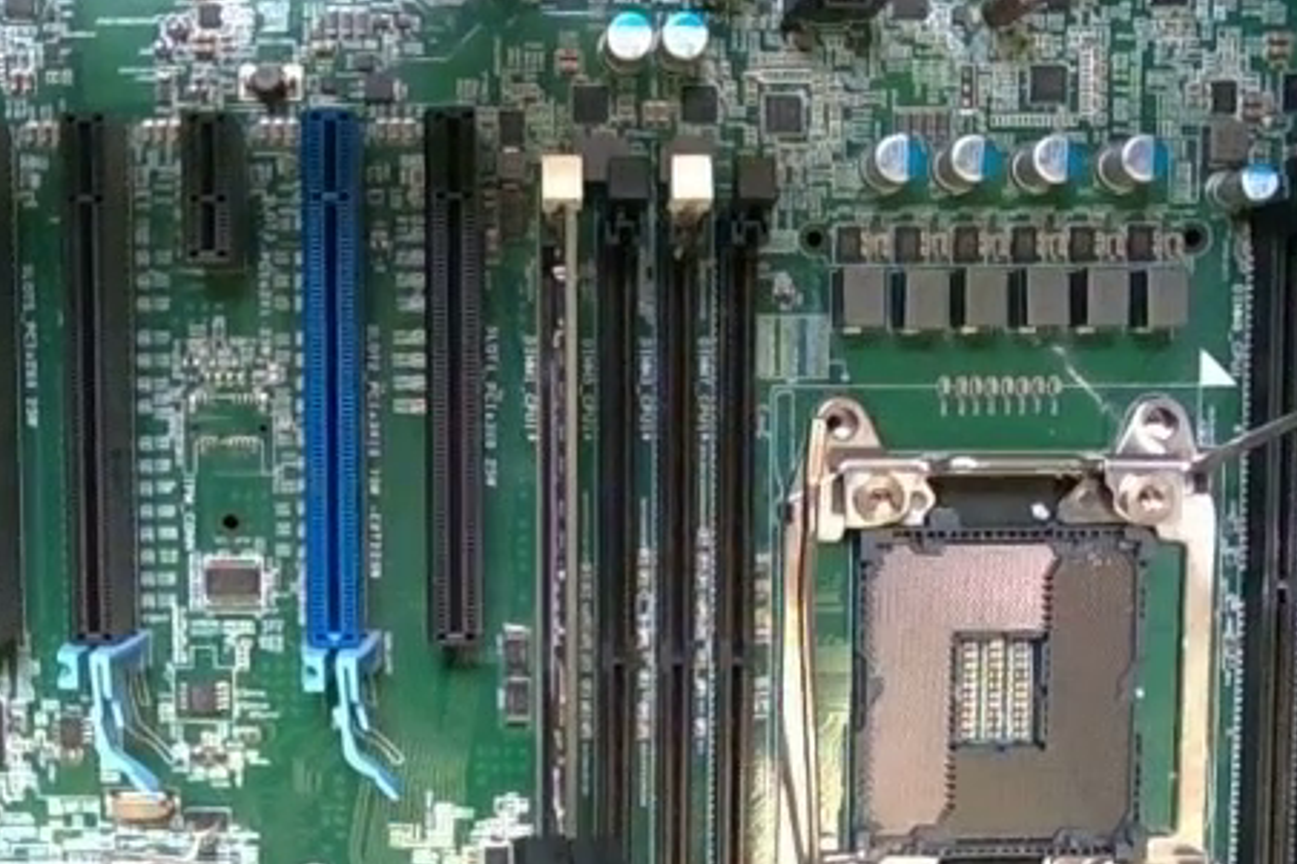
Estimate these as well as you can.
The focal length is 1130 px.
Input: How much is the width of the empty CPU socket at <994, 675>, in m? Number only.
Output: 0.048
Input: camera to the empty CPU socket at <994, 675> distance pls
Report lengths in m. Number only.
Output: 0.199
